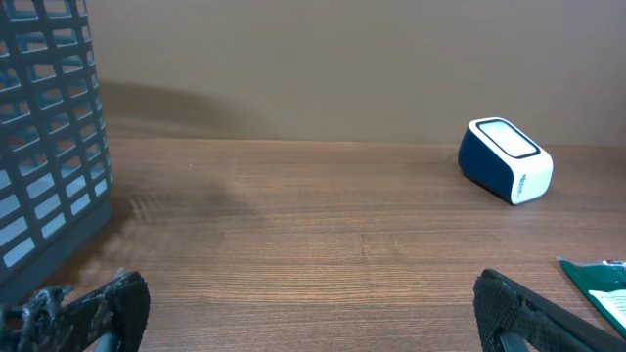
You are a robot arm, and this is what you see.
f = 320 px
> I'd like the distance from the camera to pixel <317, 80>.
Options: 56.5 centimetres | 8.3 centimetres | 15.8 centimetres | 29.9 centimetres
56.5 centimetres
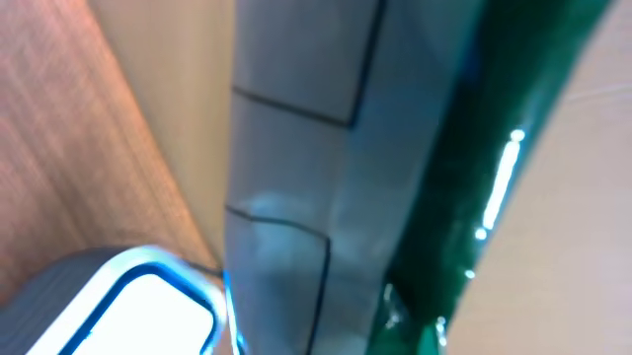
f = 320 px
> I'd like the distance from the camera to pixel <569, 122>.
Options: 18.9 centimetres | 9.9 centimetres
18.9 centimetres
